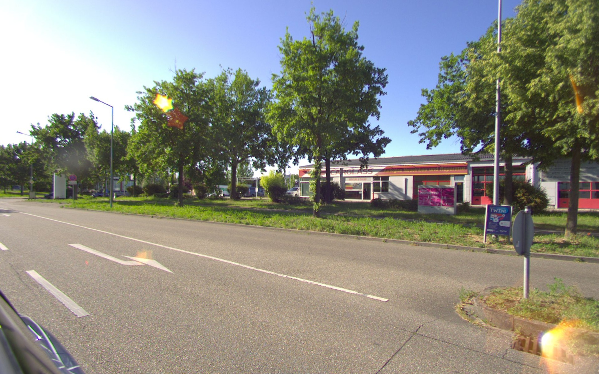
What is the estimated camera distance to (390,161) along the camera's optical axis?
3514cm

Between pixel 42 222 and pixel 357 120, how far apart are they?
1938 centimetres

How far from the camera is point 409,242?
32.9ft

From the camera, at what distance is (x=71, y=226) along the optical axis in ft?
44.4

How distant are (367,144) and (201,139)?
39.8ft

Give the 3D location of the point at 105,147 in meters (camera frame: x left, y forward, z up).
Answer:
(18.35, 30.24, 3.60)

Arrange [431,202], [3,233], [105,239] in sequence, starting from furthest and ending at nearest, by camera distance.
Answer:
[431,202] → [3,233] → [105,239]

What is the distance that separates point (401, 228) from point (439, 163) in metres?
20.3

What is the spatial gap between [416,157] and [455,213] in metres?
20.9

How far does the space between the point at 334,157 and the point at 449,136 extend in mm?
9252

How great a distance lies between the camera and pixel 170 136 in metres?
20.1

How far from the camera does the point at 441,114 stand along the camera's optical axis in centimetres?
1714

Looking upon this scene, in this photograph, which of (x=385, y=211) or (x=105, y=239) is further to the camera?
(x=385, y=211)

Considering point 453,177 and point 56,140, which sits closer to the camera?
point 453,177

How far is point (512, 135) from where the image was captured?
11.0 meters

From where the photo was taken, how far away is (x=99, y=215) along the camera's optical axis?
21029 millimetres

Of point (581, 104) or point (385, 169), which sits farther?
point (385, 169)

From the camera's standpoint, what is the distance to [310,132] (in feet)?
48.6

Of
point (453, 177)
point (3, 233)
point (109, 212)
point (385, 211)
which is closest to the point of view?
point (3, 233)

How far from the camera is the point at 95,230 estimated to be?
475 inches

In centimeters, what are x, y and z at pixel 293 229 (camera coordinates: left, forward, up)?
(5, 1320, -179)

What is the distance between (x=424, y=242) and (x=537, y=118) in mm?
5390

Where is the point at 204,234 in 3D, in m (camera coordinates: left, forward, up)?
(3.45, 11.82, -1.79)
